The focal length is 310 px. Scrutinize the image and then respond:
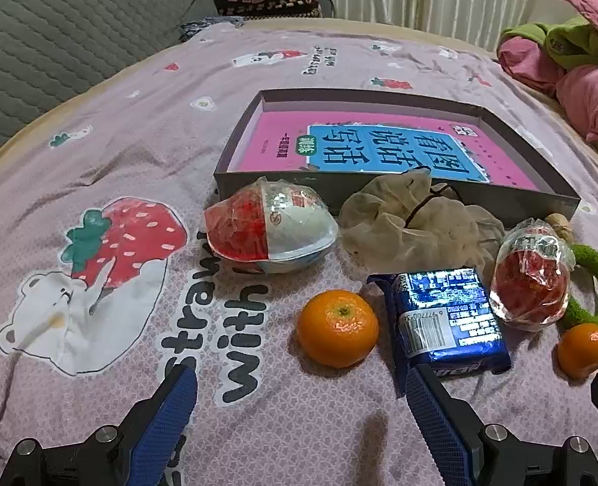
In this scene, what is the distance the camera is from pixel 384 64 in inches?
22.79

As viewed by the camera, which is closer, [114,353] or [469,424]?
[469,424]

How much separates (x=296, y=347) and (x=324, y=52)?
680 mm

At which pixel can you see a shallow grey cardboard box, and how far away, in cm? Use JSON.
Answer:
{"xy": [445, 192], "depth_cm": 19.0}

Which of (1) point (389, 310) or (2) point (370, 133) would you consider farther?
(2) point (370, 133)

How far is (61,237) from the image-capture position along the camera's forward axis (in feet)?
0.678

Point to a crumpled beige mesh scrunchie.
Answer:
[417, 225]

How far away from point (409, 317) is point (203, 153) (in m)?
0.253

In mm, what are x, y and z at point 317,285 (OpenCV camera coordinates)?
(10, 25, 180)

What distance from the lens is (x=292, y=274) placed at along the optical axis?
185 mm

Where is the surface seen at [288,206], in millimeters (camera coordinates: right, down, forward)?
(-6, -19, 161)

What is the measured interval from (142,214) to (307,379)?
16.9 cm

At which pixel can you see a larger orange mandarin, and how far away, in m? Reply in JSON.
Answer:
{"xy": [338, 328], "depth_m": 0.137}

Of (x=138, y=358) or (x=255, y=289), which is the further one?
(x=255, y=289)

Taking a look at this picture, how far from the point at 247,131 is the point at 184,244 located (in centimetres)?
15.1

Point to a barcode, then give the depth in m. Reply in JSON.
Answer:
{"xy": [442, 324], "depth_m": 0.138}

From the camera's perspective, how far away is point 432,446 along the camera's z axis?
0.258 feet

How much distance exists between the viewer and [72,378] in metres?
0.134

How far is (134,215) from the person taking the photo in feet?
0.713

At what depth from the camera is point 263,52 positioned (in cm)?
61.9

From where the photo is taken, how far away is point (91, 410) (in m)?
0.121
